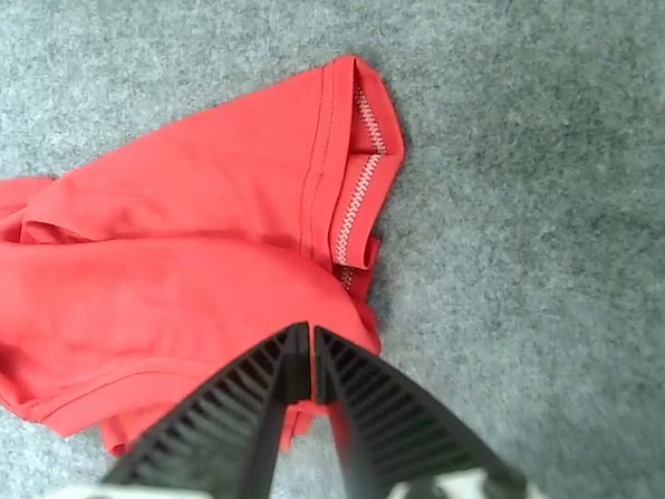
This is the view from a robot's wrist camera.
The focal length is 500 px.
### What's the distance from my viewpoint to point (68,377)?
Point (68,377) sits about 27.1 centimetres away.

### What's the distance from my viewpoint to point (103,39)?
Point (103,39) sits about 26.9 centimetres away.

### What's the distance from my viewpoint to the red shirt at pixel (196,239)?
The red shirt at pixel (196,239) sits about 24.0 centimetres away.

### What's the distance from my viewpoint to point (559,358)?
Point (559,358) sits about 24.9 centimetres away.

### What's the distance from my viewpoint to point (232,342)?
Point (232,342) sits about 23.5 centimetres away.

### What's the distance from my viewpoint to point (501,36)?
Point (501,36) sits about 24.2 centimetres away.

